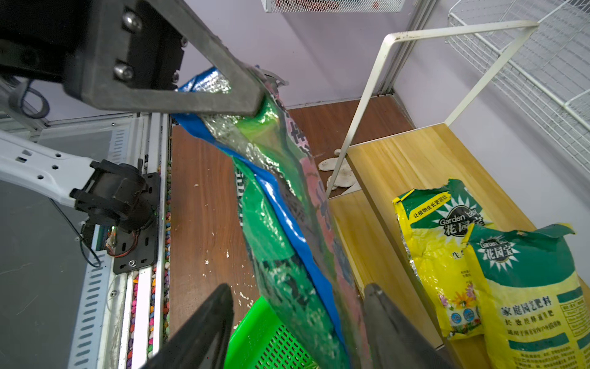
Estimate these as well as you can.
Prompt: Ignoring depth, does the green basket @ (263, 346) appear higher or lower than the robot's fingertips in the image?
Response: lower

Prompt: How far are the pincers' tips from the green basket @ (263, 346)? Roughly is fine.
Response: approx. 34 centimetres

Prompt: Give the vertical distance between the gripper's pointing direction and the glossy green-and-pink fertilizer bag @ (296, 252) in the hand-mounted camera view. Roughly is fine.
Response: up by 2 centimetres

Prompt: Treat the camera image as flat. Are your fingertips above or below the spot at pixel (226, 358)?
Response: above

